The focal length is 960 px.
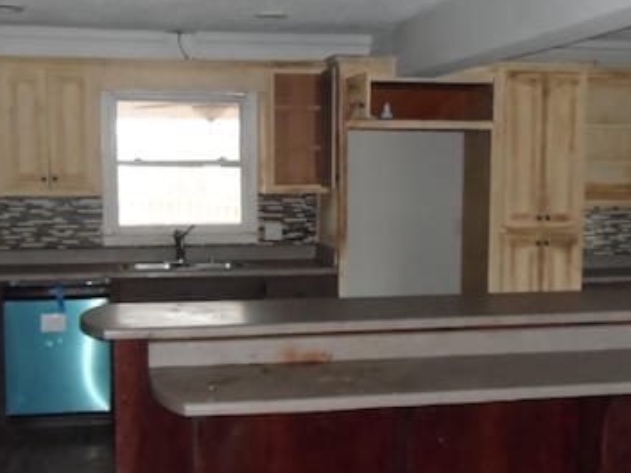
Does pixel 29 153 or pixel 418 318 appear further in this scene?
pixel 29 153

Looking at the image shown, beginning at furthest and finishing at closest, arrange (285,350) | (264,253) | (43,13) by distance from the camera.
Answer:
1. (264,253)
2. (43,13)
3. (285,350)

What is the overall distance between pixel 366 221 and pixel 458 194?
644 millimetres

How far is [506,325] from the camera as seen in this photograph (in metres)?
3.85

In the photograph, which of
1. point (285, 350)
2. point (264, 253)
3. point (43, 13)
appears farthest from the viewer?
point (264, 253)

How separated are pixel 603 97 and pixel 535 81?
2.23 feet

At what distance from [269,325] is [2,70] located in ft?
9.60

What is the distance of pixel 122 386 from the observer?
3619 mm

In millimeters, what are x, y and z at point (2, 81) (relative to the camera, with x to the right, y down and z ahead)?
(-1833, -908, 5618)

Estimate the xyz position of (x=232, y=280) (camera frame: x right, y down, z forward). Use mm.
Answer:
(-491, 259, 5650)

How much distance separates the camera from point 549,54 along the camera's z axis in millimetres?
6370

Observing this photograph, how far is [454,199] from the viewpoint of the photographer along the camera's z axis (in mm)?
6319

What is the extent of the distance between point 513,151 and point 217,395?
10.9ft

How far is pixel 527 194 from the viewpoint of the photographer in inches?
236

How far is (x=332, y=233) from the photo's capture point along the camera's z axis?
5955mm

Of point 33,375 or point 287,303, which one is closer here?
point 287,303

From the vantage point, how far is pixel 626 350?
4.00 meters

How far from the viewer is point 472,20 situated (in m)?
4.65

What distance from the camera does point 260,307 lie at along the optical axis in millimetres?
4002

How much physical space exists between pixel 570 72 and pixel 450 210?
1.14 m

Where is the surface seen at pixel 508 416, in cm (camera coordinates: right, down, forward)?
(79, 74, 396)

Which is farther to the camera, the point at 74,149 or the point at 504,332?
the point at 74,149

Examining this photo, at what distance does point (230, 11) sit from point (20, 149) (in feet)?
5.00
